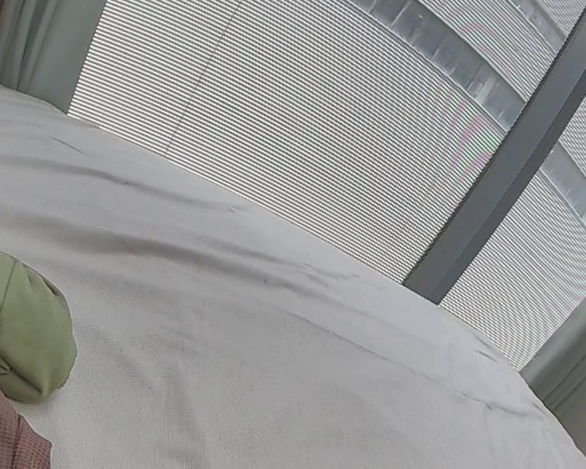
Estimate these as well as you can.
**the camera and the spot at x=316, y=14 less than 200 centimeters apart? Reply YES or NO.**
YES.

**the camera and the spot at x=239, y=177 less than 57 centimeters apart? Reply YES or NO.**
NO.

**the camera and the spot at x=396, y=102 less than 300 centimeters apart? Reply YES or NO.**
YES.

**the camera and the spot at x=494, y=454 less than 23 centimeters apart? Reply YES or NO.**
NO.

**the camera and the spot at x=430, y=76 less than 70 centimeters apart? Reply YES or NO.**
NO.

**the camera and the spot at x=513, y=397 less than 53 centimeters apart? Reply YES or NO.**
NO.

